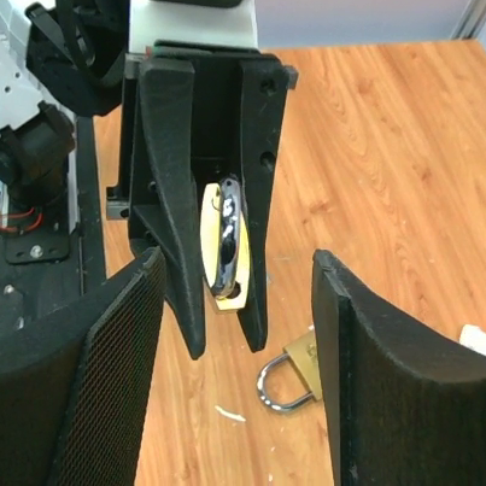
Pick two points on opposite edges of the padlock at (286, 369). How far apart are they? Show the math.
Actual span ≈ 6.6 cm
Opposite edges: (284, 347), (292, 410)
Span in pixels = √((292 - 284)² + (410 - 347)²) = 64 px
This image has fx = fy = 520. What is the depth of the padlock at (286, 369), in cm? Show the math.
Distance from the camera = focal length · actual span / span in pixels = 520 · 6.6 / 64 = 53.6 cm
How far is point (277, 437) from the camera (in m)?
0.530
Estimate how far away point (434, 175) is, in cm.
76.3
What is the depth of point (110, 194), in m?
0.268
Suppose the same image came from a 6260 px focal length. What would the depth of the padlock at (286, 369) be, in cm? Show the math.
Distance from the camera = focal length · actual span / span in pixels = 6260 · 6.6 / 64 = 645.6 cm
